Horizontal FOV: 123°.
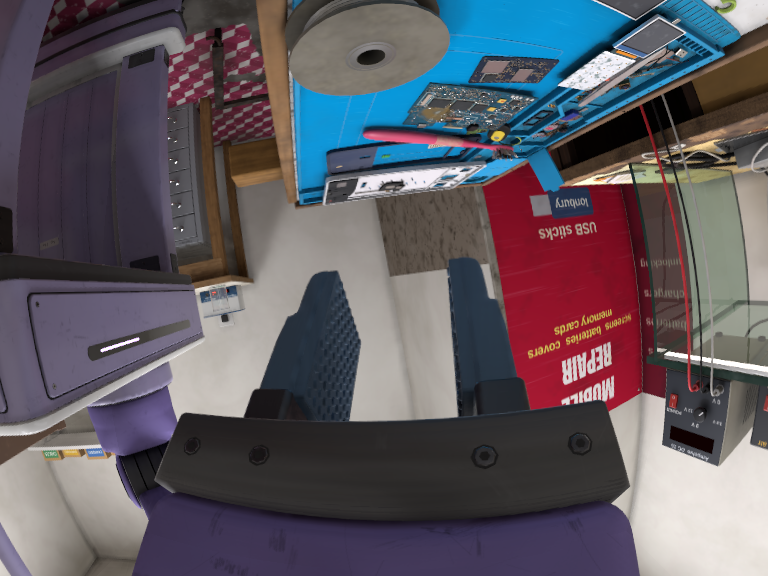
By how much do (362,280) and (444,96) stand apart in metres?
1.701

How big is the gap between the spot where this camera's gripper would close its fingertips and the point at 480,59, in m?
0.174

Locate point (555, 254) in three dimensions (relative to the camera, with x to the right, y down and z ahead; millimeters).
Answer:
(475, -93, 915)

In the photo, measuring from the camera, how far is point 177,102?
3.921 feet

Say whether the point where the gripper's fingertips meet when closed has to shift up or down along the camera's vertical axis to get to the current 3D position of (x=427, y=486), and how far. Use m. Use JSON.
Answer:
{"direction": "down", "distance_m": 0.027}

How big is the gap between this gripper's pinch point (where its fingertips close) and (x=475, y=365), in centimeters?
5.5

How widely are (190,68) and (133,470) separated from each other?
4.184 ft

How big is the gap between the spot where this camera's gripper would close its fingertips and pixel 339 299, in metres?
0.024

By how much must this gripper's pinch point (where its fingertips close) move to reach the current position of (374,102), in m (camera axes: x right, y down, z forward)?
(-0.013, -0.142, 0.107)

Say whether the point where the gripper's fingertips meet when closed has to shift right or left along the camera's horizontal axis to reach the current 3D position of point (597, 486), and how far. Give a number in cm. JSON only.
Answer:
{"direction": "right", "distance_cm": 3.0}

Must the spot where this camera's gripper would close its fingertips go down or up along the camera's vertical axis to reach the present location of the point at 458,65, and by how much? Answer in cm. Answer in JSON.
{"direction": "up", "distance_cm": 15.1}

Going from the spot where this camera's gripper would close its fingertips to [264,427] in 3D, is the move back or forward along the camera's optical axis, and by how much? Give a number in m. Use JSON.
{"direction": "back", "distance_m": 0.063}

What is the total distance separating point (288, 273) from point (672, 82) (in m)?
1.811

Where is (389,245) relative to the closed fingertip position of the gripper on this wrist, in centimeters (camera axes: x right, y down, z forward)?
(2.2, -22.5, 170.5)

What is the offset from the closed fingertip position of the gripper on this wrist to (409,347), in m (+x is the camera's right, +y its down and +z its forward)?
(0.126, 0.301, 1.701)

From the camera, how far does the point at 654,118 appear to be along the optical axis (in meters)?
0.607

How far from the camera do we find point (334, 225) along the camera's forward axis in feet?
6.223

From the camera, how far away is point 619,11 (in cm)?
12.7

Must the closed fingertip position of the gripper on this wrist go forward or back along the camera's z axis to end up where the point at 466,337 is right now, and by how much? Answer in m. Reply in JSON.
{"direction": "back", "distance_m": 0.043}

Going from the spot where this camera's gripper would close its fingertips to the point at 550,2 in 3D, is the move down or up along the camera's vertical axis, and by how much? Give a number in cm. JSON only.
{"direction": "up", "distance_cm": 15.5}
